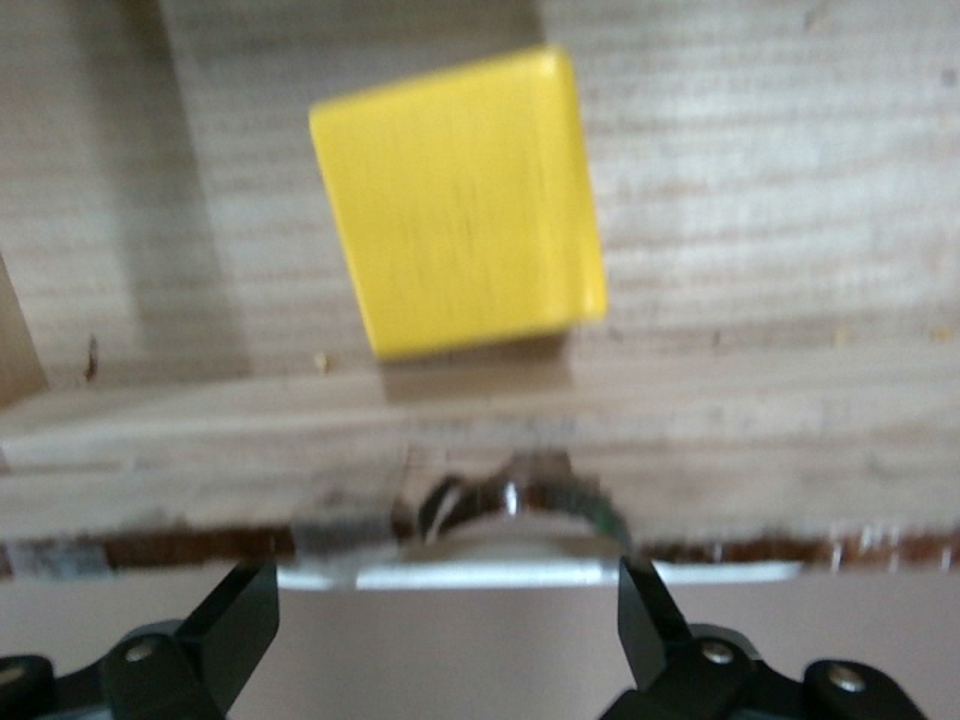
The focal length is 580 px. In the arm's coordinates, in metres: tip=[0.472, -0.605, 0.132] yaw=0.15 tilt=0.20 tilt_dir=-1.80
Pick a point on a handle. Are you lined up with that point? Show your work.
Handle: pixel (510, 570)
Going straight down, the gripper lands at: (470, 479)
Offset right in the image ≈ 0.018 m
Offset up in the image ≈ 0.029 m (measured in the arm's xy plane; from this camera angle, the point appears below the landing spot)
Image right, in the arm's axes = (cos(yaw), sin(yaw)) = (cos(0.15), sin(0.15)) = (0.989, 0.149)
Image up, in the arm's axes = (-sin(yaw), cos(yaw)) = (-0.149, 0.989)
Move = offset right × image right + offset up × image up = 0.018 × (0.989, 0.149) + 0.029 × (-0.149, 0.989) = (0.013, 0.031) m
Goal = tip + move = (0.472, -0.605) + (0.013, 0.031) = (0.485, -0.574) m
Length of the move = √(0.013² + 0.031²) = 0.034 m
Lined up (within 0.02 m)? 0.034 ≥ 0.02, so no
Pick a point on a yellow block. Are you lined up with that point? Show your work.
Yellow block: pixel (458, 224)
Going straight down, the gripper lands at: (470, 479)
Offset right in the image ≈ 0.005 m (measured in the arm's xy plane; from this camera angle, the point appears left of the landing spot)
Offset up in the image ≈ 0.098 m
Image right, in the arm's axes = (cos(yaw), sin(yaw)) = (cos(0.15), sin(0.15)) = (0.989, 0.149)
Image up, in the arm's axes = (-sin(yaw), cos(yaw)) = (-0.149, 0.989)
Move = offset right × image right + offset up × image up = 0.005 × (0.989, 0.149) + 0.098 × (-0.149, 0.989) = (-0.010, 0.098) m
Goal = tip + move = (0.472, -0.605) + (-0.010, 0.098) = (0.462, -0.507) m
Length of the move = √((-0.010)² + 0.098²) = 0.099 m
Lined up (within 0.02 m)? 0.099 ≥ 0.02, so no
